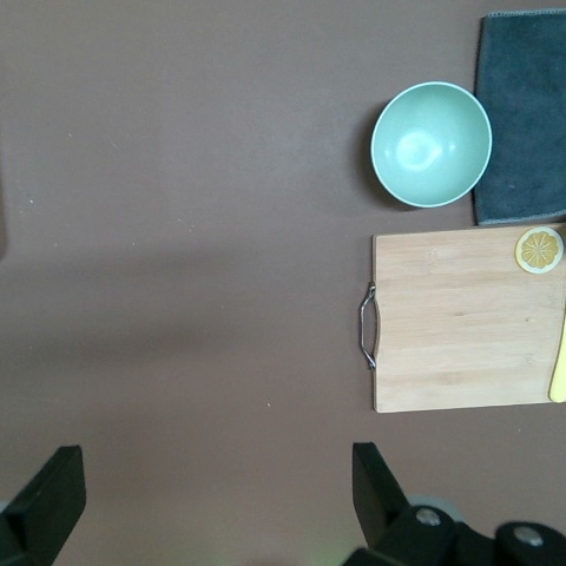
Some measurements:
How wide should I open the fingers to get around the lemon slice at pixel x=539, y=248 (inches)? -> 2.3 inches or so.
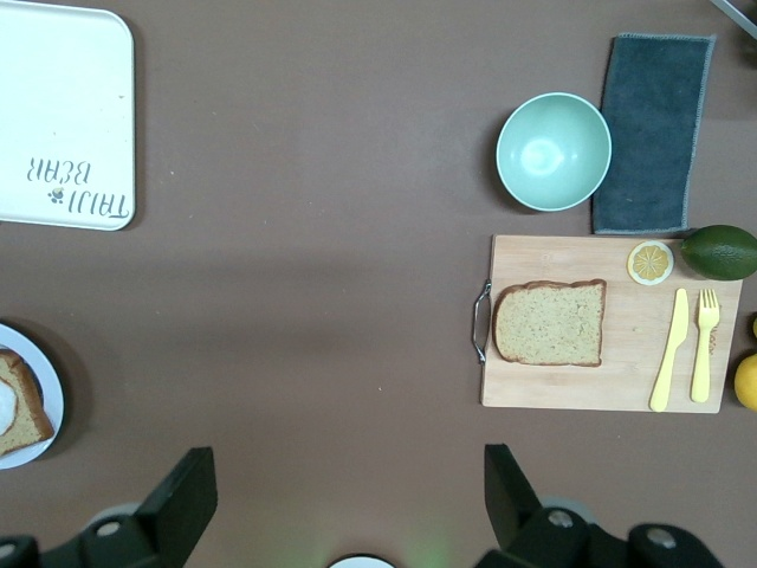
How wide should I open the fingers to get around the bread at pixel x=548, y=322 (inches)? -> 5.8 inches or so.
